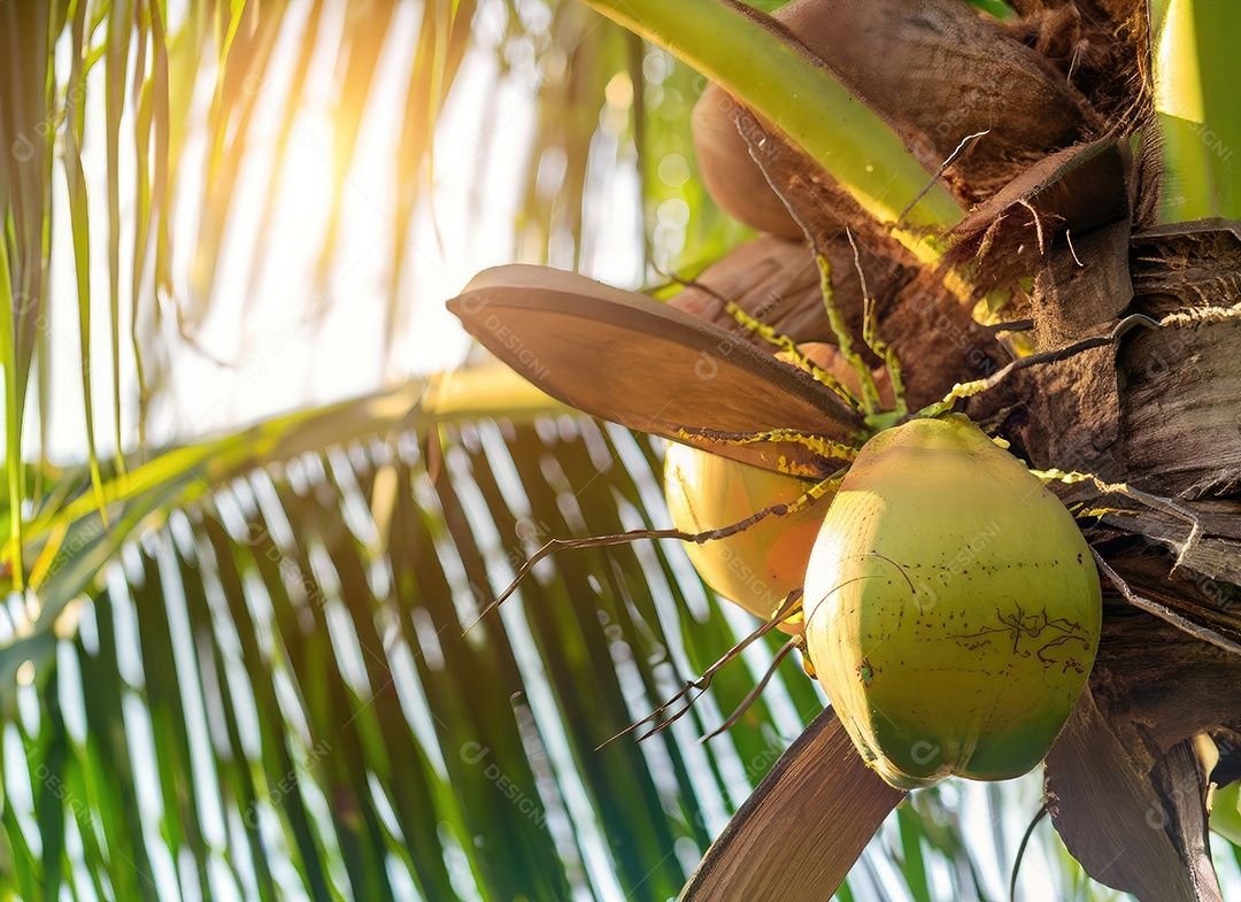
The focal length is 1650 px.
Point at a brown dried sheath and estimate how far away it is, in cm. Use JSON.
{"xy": [653, 367], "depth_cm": 117.1}
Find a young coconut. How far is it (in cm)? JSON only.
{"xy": [949, 608], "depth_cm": 101.6}
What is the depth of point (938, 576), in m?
1.020
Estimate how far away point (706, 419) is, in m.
1.221
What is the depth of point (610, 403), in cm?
121.7
